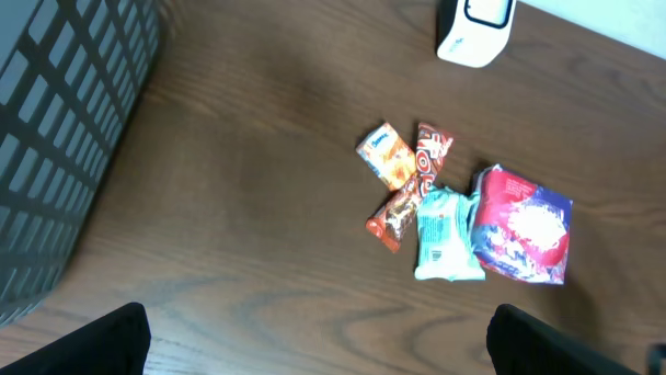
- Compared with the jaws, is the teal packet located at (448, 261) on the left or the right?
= right
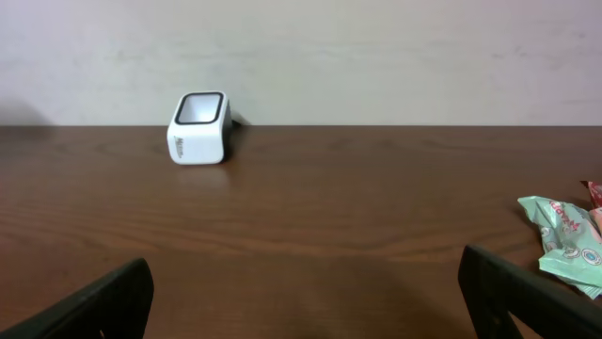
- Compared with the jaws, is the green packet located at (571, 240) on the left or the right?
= right
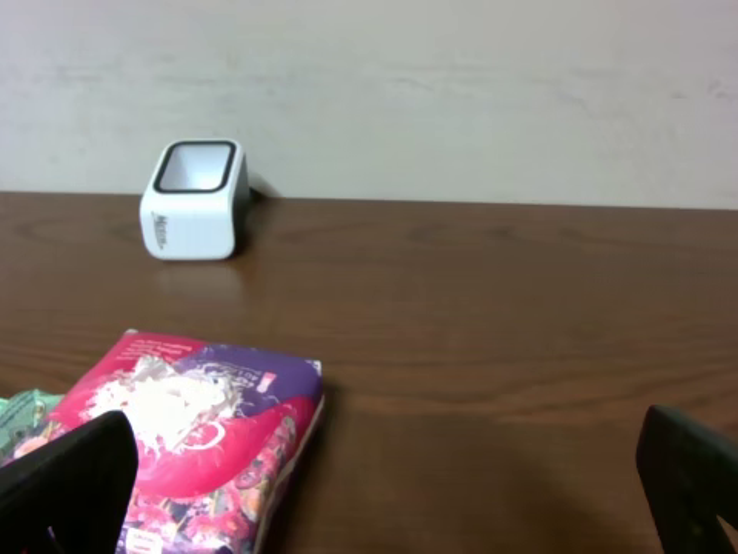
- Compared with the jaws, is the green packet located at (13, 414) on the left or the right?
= left
